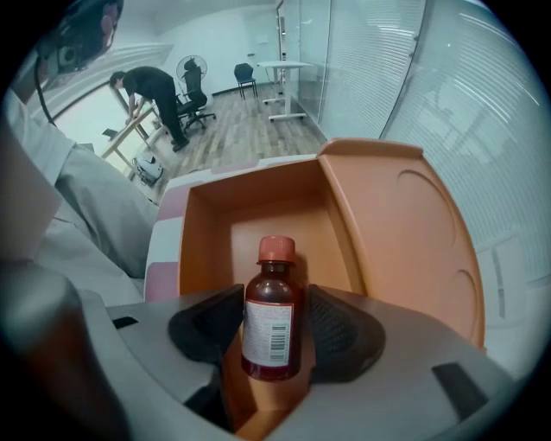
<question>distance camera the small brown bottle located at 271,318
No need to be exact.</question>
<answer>7 cm</answer>
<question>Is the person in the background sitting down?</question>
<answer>No, the person is standing and bending over.</answer>
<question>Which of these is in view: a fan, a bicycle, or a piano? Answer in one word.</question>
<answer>Fan</answer>
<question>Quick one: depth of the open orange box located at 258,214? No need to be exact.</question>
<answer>16 cm</answer>
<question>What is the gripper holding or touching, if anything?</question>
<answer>The gripper is holding a small dark bottle with a reddish cap.</answer>
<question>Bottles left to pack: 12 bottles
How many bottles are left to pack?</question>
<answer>12 bottles</answer>
